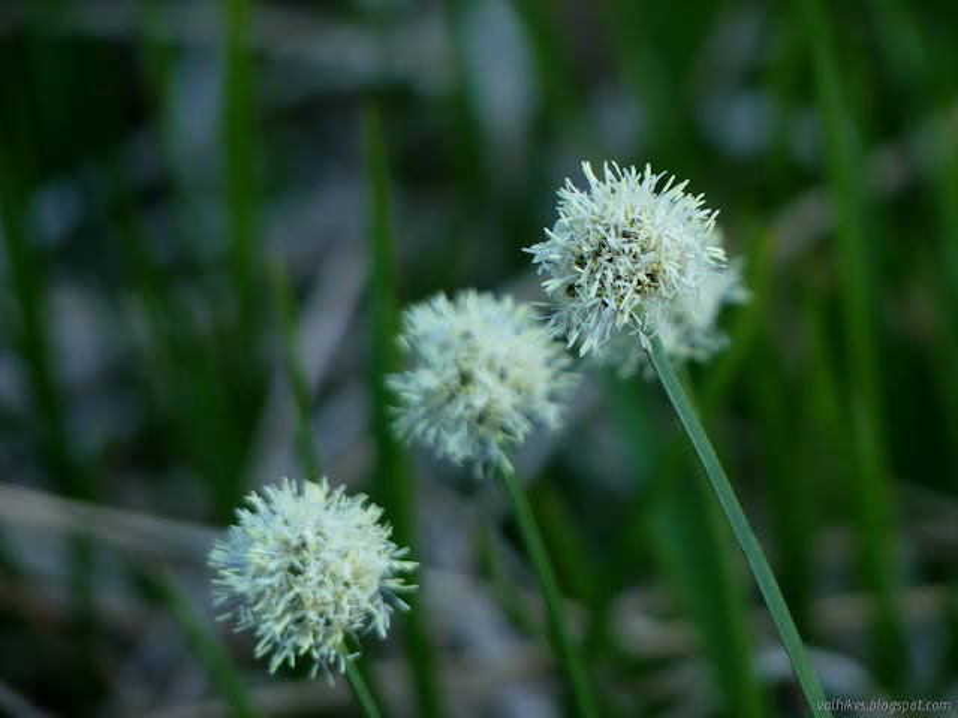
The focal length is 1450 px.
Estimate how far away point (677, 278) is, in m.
0.090
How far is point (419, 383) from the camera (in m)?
0.101
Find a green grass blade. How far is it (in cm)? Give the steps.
Location: (295, 368)
Edges: (277, 261), (313, 480)
Apparent size = √((313 - 277)² + (480 - 261)²) = 222 px
True size ≈ 2.0 cm
Distance = focal length · true size / apparent size = 1450 · 2.0 / 222 = 13.1 cm
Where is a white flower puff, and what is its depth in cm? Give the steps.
Location: (309, 572)
Edges: (217, 573), (416, 566)
Apparent size = √((416 - 217)² + (573 - 566)²) = 199 px
True size ≈ 1.3 cm
Distance = focal length · true size / apparent size = 1450 · 1.3 / 199 = 9.5 cm
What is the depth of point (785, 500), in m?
0.152
